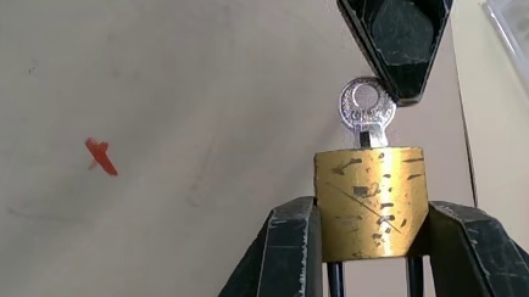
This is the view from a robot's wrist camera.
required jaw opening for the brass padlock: 2.3 centimeters
